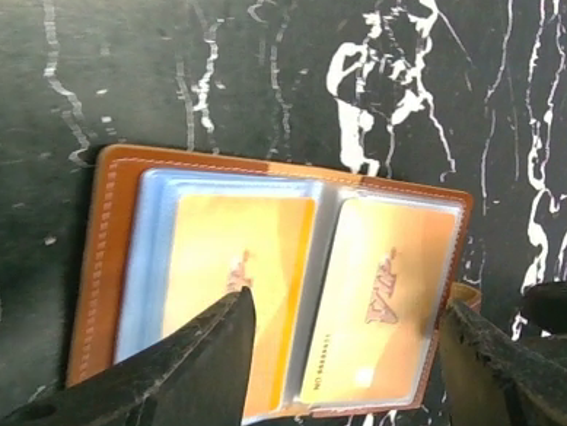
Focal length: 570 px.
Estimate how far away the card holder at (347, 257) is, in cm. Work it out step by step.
True size ≈ 9.7 cm
Edge pixels: (249, 421), (287, 166)
Size in pixels = √((287 - 249)² + (421 - 166)²) = 258 px
Depth = focal length × true size / size in pixels = 570 × 9.7 / 258 = 21.4 cm
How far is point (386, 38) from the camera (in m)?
0.22
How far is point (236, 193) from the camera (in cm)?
18.4
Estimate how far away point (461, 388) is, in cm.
12.3
